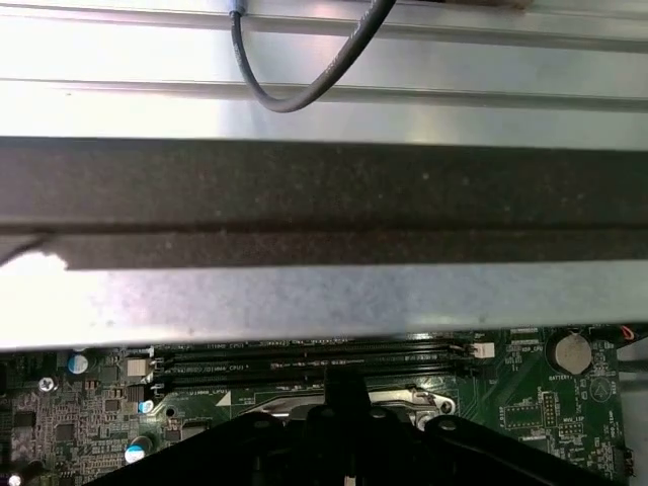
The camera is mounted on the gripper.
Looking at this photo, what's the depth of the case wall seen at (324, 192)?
38 mm or so.
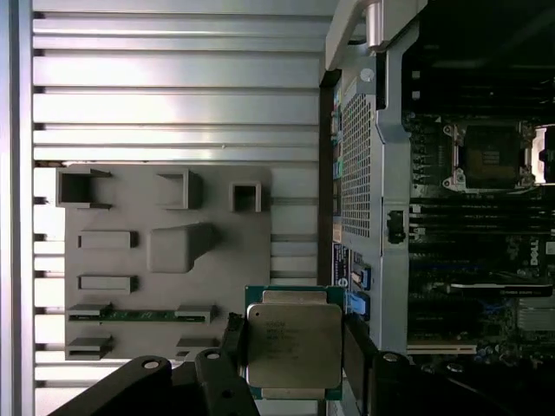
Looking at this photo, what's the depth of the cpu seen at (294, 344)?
152 mm or so.
